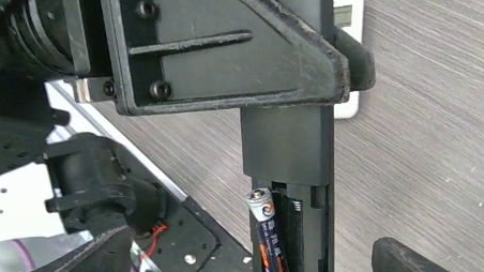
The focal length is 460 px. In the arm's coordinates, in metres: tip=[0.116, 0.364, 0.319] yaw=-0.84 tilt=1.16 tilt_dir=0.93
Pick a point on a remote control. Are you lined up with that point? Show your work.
Remote control: at (305, 160)
Spot straight below the gripper: (293, 258)
Error right in the image ≈ 0.014 m
Error up in the image ≈ 0.033 m
Image right, in the arm's axes = (cos(yaw), sin(yaw)) = (cos(-0.84), sin(-0.84)) = (0.667, -0.745)
Image up, in the arm's axes = (-sin(yaw), cos(yaw)) = (0.745, 0.667)
Move = error right * image right + error up * image up = 0.014 * (0.667, -0.745) + 0.033 * (0.745, 0.667) = (0.034, 0.012) m
Target = tip + move = (0.116, 0.364) + (0.034, 0.012) = (0.150, 0.376) m
Distance to move = sqrt(0.034^2 + 0.012^2) = 0.036 m
Lined up (within 0.02 m)? 0.036 >= 0.02, so no
